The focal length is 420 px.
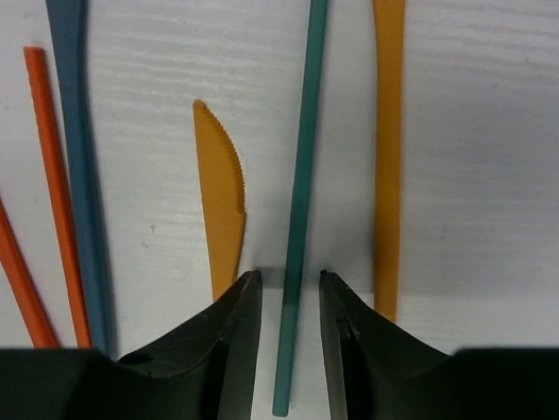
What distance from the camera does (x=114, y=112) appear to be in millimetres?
129

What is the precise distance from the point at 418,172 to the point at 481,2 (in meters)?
0.048

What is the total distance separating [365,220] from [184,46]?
0.075 m

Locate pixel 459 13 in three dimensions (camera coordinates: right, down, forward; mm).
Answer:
(47, -52, 109)

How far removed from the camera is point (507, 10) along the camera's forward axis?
108 mm

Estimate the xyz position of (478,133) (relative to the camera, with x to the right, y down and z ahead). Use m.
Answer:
(0.058, -0.022, 0.121)

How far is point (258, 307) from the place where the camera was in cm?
13.6

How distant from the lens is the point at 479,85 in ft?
0.380

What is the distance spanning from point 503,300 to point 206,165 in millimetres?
111

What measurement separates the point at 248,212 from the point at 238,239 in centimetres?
1.1

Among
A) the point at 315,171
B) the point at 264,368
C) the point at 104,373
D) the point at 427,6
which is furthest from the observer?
the point at 264,368

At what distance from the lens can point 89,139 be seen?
134 mm

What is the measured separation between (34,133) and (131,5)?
2.06 inches

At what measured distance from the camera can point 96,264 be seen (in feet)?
0.496

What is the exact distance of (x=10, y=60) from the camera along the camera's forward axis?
0.126 metres

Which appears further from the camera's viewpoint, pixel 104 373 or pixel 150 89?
pixel 150 89

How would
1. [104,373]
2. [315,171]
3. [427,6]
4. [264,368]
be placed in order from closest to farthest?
[104,373], [427,6], [315,171], [264,368]

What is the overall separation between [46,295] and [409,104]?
14.9cm

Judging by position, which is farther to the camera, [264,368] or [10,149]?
[264,368]

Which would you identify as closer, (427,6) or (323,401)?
(427,6)

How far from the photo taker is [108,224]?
146mm

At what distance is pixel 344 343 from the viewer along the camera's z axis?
8.2cm

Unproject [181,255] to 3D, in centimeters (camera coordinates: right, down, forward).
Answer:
(-3.5, 1.6, 14.8)
